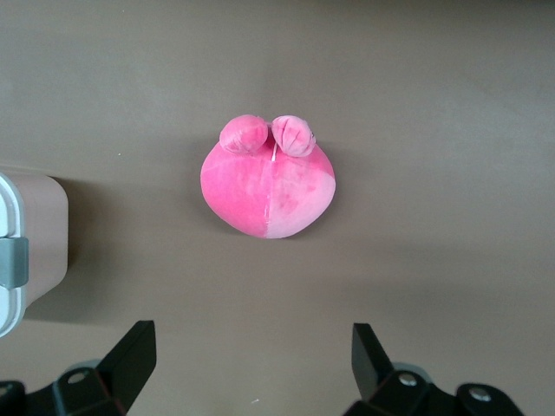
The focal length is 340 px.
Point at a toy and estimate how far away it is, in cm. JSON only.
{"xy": [269, 178], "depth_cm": 41.2}
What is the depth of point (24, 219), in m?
0.431
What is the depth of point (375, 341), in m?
0.144
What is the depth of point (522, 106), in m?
0.521
